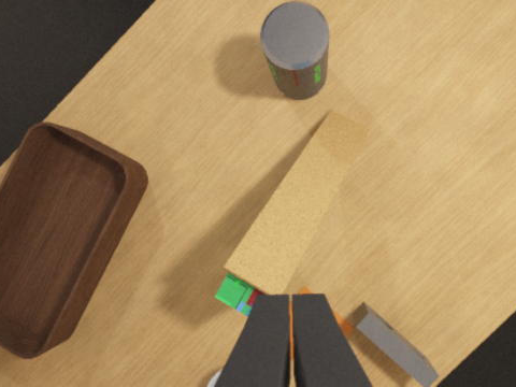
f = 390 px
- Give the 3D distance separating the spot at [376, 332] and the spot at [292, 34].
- ~12.6 inches
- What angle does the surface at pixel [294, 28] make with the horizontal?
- ~0°
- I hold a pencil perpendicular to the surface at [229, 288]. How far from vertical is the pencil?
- ~0°
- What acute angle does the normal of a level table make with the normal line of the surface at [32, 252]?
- ~0°
